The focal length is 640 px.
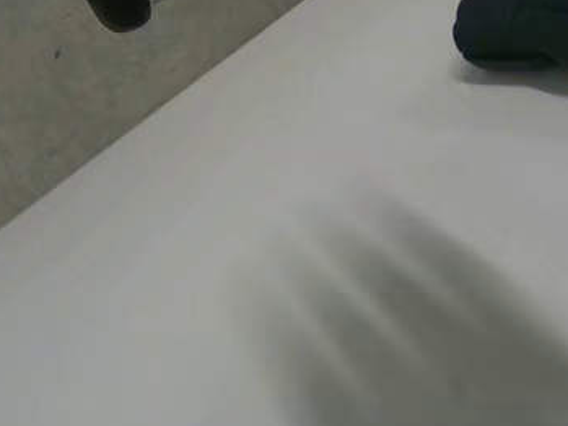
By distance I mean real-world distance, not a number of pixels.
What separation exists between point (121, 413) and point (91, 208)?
0.894 ft

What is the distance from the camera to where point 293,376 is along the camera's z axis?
0.271m

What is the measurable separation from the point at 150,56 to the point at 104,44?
0.145 feet

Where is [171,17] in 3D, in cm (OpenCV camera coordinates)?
(-11.2, -19.8, 65.2)

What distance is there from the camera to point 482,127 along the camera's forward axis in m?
0.320

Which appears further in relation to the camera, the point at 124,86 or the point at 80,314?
the point at 124,86

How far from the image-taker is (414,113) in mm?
372

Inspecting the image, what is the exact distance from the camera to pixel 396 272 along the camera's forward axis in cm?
27.9

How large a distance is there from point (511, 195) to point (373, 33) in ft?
0.873

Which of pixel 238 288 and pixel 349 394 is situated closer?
pixel 349 394

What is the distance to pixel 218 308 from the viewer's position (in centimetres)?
34.0

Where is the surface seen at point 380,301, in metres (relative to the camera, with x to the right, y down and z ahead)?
(0.041, 0.038, 0.272)

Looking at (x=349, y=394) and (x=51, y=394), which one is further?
(x=51, y=394)

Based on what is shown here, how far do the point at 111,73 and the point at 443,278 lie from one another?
0.488 metres

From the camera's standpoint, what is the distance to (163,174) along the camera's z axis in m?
0.527

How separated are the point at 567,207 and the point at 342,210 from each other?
0.125 metres

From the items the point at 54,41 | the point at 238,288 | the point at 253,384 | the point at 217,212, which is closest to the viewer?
the point at 253,384

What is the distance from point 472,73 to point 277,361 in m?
0.203

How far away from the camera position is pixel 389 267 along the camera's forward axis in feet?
0.935

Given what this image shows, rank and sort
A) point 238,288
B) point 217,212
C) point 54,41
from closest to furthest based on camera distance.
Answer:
point 238,288, point 217,212, point 54,41

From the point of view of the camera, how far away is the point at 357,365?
0.832 ft

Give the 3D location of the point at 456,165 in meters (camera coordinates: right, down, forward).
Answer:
(0.086, -0.024, 0.310)

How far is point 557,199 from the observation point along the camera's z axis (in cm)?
25.3
